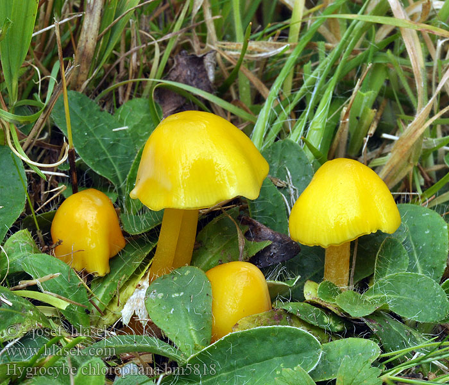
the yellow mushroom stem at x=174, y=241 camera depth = 20.5cm
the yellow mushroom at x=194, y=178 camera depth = 18.2cm
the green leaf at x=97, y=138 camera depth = 23.4cm
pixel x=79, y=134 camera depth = 23.2cm
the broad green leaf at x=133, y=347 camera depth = 17.7cm
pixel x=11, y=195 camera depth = 21.3cm
